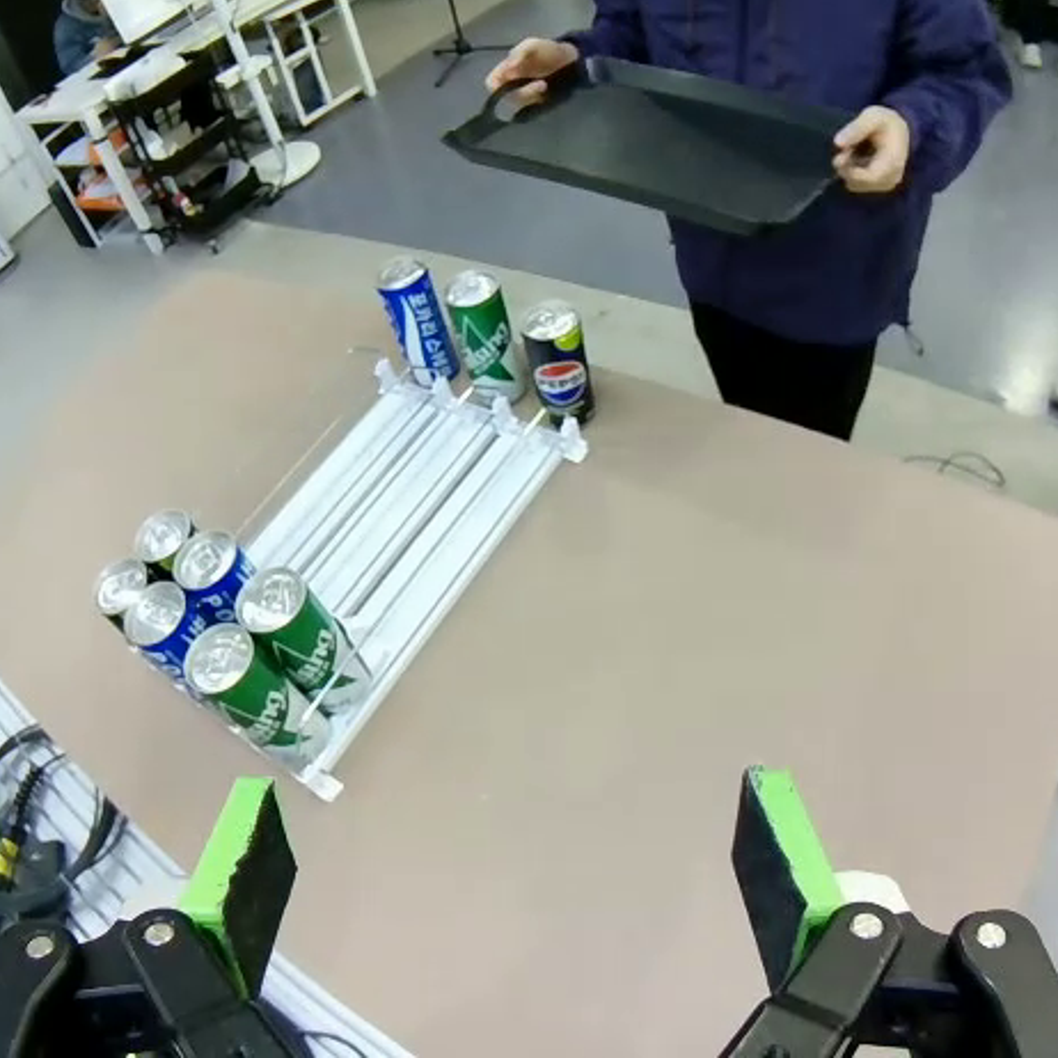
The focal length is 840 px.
Query: To grab the green can at column 278, row 610 from the side while staying clear of the Pepsi can at column 553, row 330, approach from its left or right side, camera's view?
Result: left
Query: If the image were flipped vertically, which would be further left, the green can at column 278, row 610 or the Pepsi can at column 553, row 330?
Result: the green can
